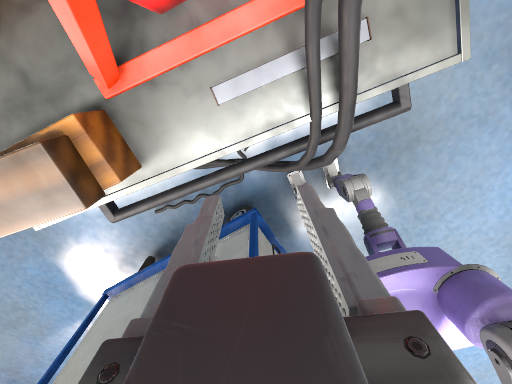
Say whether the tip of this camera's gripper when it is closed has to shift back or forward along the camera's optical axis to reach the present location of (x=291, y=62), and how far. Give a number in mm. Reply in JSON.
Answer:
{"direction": "forward", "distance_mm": 154}

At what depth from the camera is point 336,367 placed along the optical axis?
2.9cm

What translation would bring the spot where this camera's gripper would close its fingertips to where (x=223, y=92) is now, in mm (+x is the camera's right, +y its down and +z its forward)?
(-49, -148, 168)

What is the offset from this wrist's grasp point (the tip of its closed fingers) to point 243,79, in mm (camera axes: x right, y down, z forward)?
(-20, -163, 162)

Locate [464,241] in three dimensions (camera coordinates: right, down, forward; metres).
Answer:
(1.363, 0.324, 1.551)

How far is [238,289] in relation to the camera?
0.042m

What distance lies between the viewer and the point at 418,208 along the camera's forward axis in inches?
57.18

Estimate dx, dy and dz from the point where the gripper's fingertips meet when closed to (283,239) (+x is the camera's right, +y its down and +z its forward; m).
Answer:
(0.176, 0.302, 1.372)

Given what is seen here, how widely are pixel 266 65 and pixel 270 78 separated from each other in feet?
0.056

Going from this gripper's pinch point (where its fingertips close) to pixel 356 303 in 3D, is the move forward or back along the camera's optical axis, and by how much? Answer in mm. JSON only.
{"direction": "back", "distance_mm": 95}

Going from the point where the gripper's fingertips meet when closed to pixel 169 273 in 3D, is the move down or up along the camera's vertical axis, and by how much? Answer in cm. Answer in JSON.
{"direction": "down", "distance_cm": 2.7}

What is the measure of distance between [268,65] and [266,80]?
19 mm

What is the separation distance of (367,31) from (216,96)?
216 millimetres

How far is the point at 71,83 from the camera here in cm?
34.2

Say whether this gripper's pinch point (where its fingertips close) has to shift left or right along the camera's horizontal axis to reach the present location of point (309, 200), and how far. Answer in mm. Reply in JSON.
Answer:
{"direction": "right", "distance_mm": 29}

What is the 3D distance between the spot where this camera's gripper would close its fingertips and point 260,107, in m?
0.230

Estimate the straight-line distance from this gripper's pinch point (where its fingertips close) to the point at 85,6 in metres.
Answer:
0.212

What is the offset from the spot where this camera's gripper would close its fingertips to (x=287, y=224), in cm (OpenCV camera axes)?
(19.6, 19.9, 132.7)

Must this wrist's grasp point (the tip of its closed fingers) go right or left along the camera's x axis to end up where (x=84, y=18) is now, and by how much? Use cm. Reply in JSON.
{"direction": "left", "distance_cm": 14.8}

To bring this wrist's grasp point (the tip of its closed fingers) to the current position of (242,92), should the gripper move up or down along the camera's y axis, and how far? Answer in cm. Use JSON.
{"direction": "up", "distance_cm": 14.8}
